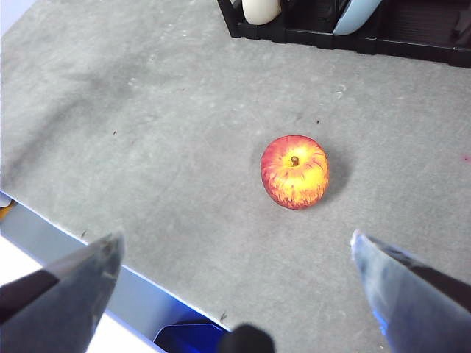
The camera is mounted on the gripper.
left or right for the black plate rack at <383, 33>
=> Hmm, right.
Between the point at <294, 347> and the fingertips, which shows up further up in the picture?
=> The fingertips are further up in the picture.
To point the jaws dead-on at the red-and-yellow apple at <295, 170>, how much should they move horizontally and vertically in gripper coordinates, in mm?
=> The gripper should go 52 mm to the right and 38 mm down.
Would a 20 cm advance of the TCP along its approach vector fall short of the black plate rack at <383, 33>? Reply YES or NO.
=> YES
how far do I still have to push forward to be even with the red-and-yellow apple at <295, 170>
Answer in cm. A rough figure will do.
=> Approximately 18 cm.
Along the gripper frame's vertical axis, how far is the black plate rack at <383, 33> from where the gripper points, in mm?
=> The TCP, moving up or down in the tool frame to center on the black plate rack at <383, 33>, needs to go 88 mm up.
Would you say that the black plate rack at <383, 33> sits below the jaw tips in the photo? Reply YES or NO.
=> NO.
